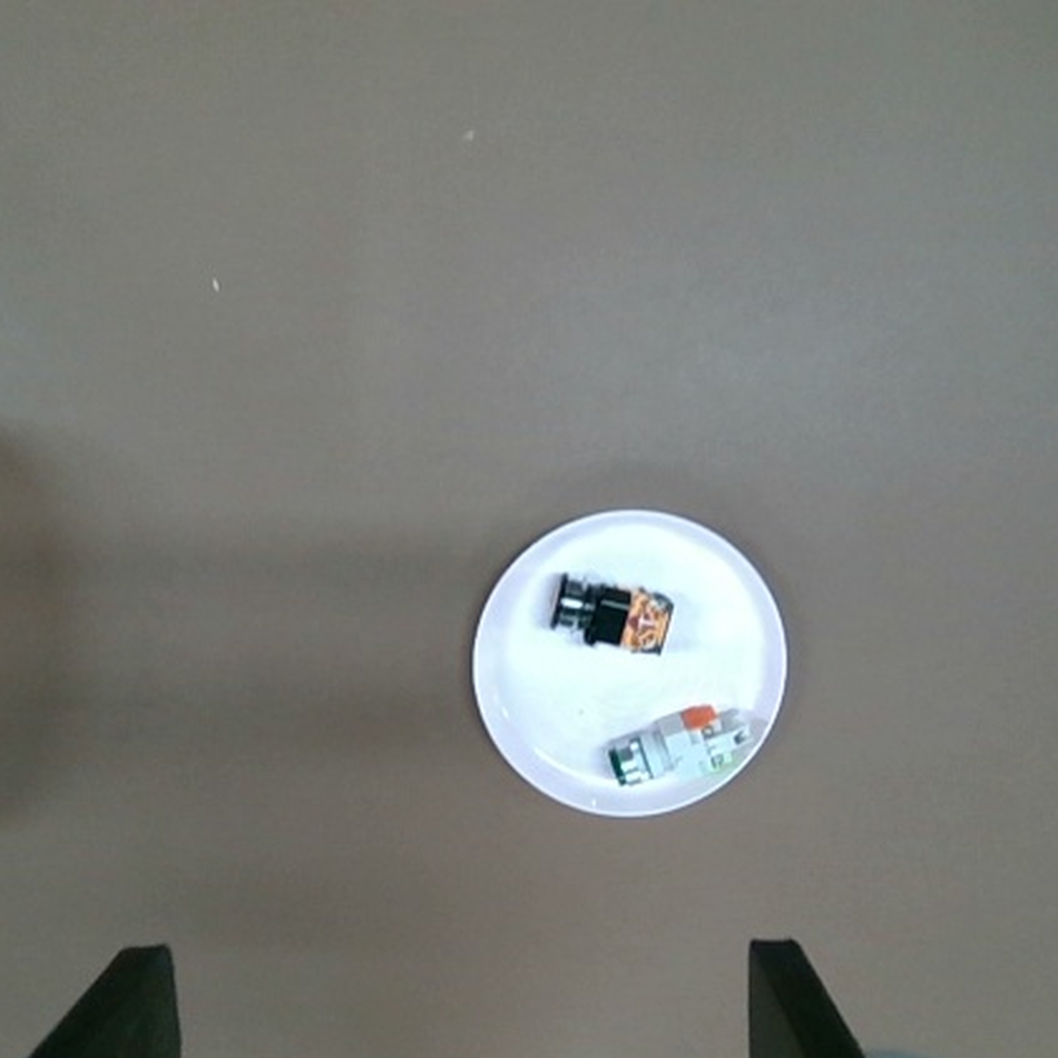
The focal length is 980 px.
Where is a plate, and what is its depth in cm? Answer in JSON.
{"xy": [556, 697], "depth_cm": 56.7}
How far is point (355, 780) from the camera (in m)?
0.593
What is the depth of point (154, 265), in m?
0.546
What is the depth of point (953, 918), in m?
0.595
